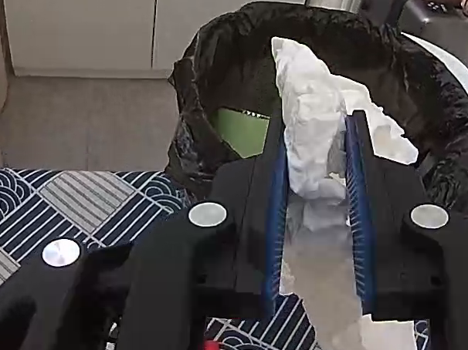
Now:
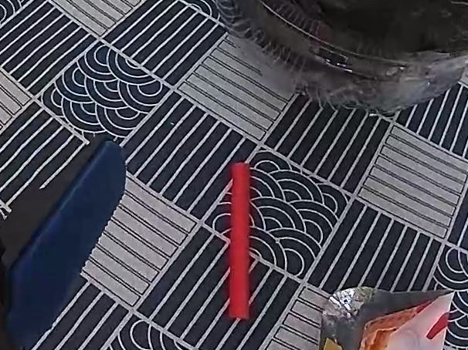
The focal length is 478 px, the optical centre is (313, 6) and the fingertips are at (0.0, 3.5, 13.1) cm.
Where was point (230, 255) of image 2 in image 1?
out of view
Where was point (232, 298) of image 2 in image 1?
out of view
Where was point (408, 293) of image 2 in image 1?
out of view
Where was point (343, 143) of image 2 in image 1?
[293, 322]
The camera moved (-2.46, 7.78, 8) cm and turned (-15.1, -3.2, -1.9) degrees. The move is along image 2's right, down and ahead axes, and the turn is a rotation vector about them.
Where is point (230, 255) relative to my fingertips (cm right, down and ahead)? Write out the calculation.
Same point in image 1: out of view, so can't triangulate
Depth ≈ 25.8 cm
Right of the camera ≈ -5.0 cm
Down from the camera ≈ 15.2 cm
From the fingertips = (right, down, depth) - fingertips = (-5.0, 15.2, 25.8) - (0.0, 3.5, 13.1) = (-5.0, 11.7, 12.7) cm
Between the fingers? no
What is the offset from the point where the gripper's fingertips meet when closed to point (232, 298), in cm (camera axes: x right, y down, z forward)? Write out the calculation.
Same point in image 1: out of view, so can't triangulate
Depth ≈ 23.9 cm
Right of the camera ≈ -4.8 cm
Down from the camera ≈ 17.2 cm
From the fingertips = (right, down, depth) - fingertips = (-4.8, 17.2, 23.9) - (0.0, 3.5, 13.1) = (-4.8, 13.7, 10.8) cm
Between the fingers? no
